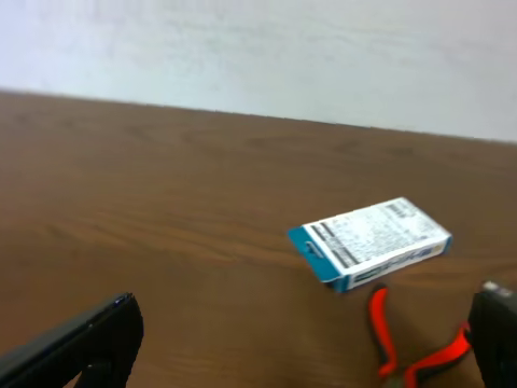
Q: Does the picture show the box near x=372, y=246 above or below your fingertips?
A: above
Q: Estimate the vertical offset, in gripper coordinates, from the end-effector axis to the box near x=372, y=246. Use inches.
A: 4.4 inches down
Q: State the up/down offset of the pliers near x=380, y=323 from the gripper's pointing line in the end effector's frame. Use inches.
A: 5.4 inches down
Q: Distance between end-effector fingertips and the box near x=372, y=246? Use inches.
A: 9.6 inches
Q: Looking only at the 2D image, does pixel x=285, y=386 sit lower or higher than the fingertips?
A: lower
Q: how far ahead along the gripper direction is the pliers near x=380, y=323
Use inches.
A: 5.4 inches
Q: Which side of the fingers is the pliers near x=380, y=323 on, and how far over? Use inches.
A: 2.5 inches to the right
